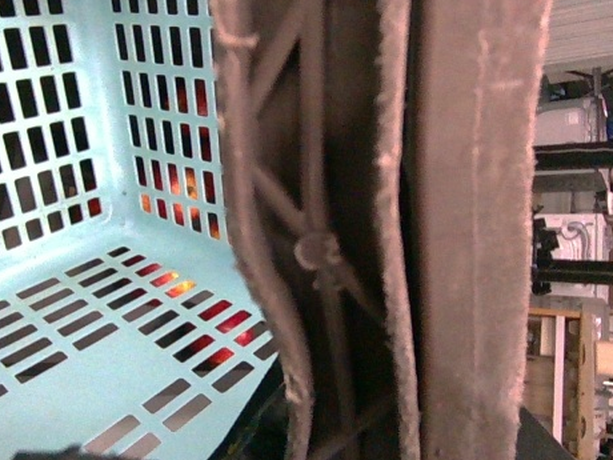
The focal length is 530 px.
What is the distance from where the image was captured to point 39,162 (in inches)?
12.69

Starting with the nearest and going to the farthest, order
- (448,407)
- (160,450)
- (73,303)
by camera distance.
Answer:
(448,407) < (160,450) < (73,303)

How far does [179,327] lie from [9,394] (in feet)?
0.274

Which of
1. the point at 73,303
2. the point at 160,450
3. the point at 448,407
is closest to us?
the point at 448,407

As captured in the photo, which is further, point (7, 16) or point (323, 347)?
point (7, 16)

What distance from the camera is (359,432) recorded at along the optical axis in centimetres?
7.6

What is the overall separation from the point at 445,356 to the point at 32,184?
0.311 meters

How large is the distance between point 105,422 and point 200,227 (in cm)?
13.1

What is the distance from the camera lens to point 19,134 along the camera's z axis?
1.008 feet

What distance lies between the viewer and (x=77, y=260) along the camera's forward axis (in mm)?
340

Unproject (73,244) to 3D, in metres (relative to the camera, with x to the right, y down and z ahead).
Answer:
(-0.150, 0.009, 0.348)

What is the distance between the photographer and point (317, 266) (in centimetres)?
7.6

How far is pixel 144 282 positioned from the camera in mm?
324

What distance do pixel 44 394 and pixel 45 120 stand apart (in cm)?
15.5

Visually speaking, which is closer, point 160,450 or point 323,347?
point 323,347

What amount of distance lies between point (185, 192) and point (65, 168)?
0.078 meters

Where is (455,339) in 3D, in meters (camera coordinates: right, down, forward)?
(0.021, 0.015, 0.074)

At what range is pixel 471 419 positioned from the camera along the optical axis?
0.073m

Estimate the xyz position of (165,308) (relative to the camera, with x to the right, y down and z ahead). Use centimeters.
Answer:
(-7.9, 4.4, 30.4)

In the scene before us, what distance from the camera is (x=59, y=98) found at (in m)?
0.316

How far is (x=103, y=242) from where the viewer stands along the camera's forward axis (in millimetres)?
355

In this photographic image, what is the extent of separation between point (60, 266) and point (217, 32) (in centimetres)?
30.2
